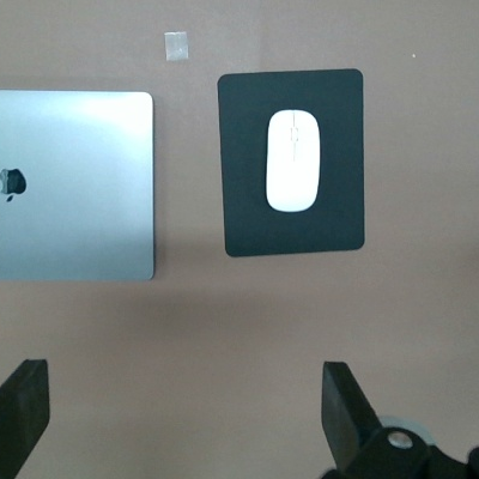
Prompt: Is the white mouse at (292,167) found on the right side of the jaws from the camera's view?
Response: Yes

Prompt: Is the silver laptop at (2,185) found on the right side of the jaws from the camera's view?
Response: No

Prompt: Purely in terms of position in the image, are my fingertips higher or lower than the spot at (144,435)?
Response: In the image, the fingertips appear higher than the spot at (144,435).

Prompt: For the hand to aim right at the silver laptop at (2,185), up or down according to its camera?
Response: Up, in the image.

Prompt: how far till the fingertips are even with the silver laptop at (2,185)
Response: Around 351mm to go.

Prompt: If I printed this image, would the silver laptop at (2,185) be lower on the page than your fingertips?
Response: No.

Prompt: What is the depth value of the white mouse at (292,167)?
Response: Its depth is about 527mm.

